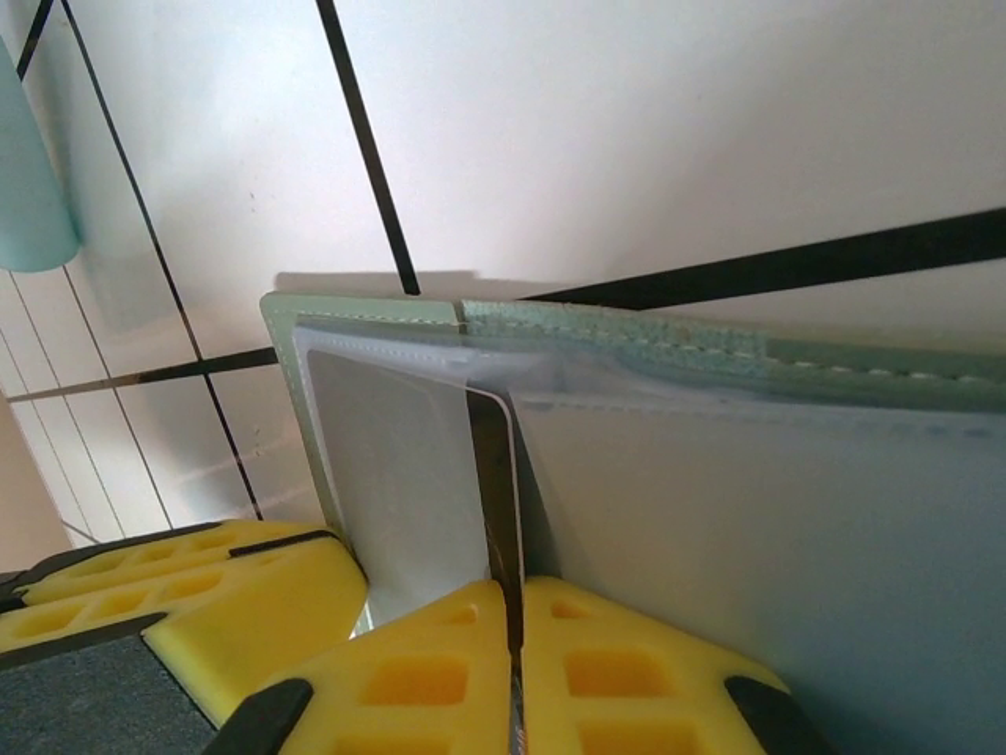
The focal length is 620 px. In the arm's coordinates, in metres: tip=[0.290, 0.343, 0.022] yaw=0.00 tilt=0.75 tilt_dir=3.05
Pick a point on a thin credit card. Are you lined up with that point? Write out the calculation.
Thin credit card: pixel (500, 474)
Where the gripper would land if lowered straight down: (549, 586)
Error right in the picture ≈ -0.007 m
Error up in the picture ≈ 0.019 m
Picture right, in the arm's axes = (cos(yaw), sin(yaw)) = (cos(0.00), sin(0.00)) = (1.000, 0.000)
Picture up, in the arm's axes = (-sin(yaw), cos(yaw)) = (0.000, 1.000)
Move = error right × picture right + error up × picture up = -0.007 × (1.000, 0.000) + 0.019 × (0.000, 1.000) = (-0.007, 0.019) m
New position = tip + move = (0.290, 0.343) + (-0.007, 0.019) = (0.283, 0.362) m
Length of the move = √((-0.007)² + 0.019²) = 0.02025 m
Lined up (within 0.02 m)? 0.02025 ≥ 0.02, so no
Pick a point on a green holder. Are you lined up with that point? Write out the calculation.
Green holder: pixel (708, 354)
Where the gripper would land if lowered straight down: (549, 586)
Error right in the picture ≈ 0.022 m
Error up in the picture ≈ 0.044 m
Picture right, in the arm's axes = (cos(yaw), sin(yaw)) = (cos(0.00), sin(0.00)) = (1.000, 0.000)
Picture up, in the arm's axes = (-sin(yaw), cos(yaw)) = (0.000, 1.000)
Move = error right × picture right + error up × picture up = 0.022 × (1.000, 0.000) + 0.044 × (0.000, 1.000) = (0.022, 0.044) m
New position = tip + move = (0.290, 0.343) + (0.022, 0.044) = (0.312, 0.387) m
Length of the move = √(0.022² + 0.044²) = 0.049 m
Lined up (within 0.02 m)? 0.049 ≥ 0.02, so no
